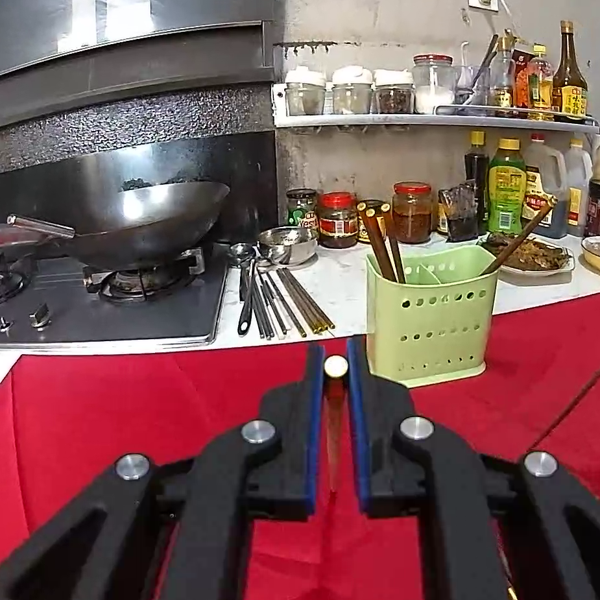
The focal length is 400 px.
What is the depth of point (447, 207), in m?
0.889
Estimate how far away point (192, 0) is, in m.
0.665
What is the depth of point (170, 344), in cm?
51.3
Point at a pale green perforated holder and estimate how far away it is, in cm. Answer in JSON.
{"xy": [432, 324], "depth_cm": 40.3}
